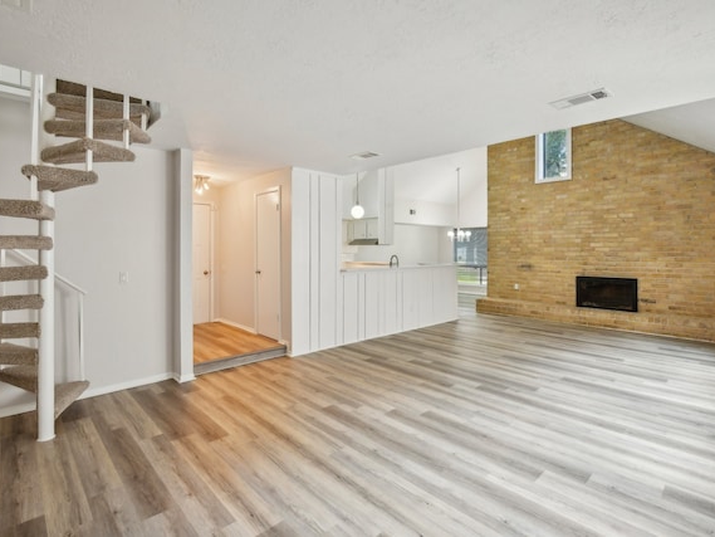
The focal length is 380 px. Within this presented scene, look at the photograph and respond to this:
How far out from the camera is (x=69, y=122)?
2849 mm

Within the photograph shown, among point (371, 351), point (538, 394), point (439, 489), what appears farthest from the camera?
point (371, 351)

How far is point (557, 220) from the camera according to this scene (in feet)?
25.4

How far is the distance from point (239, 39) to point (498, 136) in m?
2.55

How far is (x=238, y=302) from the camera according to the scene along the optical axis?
641cm

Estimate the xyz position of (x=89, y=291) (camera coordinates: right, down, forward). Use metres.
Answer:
(-2.62, 0.22, 3.78)

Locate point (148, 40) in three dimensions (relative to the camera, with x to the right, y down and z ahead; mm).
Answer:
(-1096, -1196, 2023)

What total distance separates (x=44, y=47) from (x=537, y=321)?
7.93 metres

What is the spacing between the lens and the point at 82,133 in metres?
2.90

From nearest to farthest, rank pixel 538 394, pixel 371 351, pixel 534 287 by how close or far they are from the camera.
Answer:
pixel 538 394 < pixel 371 351 < pixel 534 287

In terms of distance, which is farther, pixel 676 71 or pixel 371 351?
pixel 371 351

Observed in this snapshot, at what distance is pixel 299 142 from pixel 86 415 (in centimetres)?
316

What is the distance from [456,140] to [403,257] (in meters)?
7.67

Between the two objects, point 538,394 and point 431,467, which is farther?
point 538,394

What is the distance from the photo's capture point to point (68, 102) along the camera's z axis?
2.88 metres

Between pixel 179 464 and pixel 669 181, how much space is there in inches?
312

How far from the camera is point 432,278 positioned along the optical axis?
7142 millimetres

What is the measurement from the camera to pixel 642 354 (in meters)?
5.12

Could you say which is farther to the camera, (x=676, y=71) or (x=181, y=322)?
(x=181, y=322)

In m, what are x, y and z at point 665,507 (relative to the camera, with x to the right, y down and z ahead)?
(1.70, 1.31, 2.06)

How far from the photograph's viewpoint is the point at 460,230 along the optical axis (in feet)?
39.5

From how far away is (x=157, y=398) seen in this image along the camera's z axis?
147 inches

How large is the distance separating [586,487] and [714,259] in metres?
5.81
